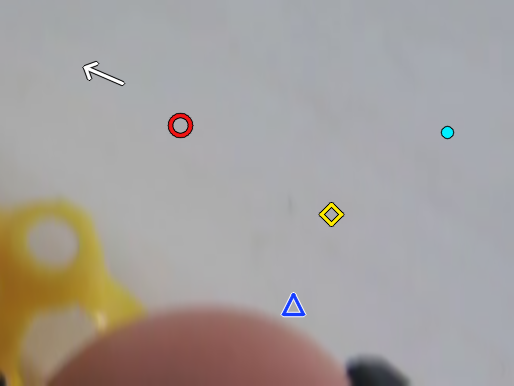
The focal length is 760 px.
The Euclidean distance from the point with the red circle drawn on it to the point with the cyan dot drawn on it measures 8 centimetres.
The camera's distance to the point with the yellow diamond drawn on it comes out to 21 centimetres.
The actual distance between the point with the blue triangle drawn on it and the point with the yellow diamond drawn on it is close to 3 centimetres.
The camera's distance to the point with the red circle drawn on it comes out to 20 centimetres.
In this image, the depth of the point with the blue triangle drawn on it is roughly 20 centimetres.
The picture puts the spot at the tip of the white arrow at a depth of 19 centimetres.
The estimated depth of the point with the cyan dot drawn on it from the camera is 23 centimetres.
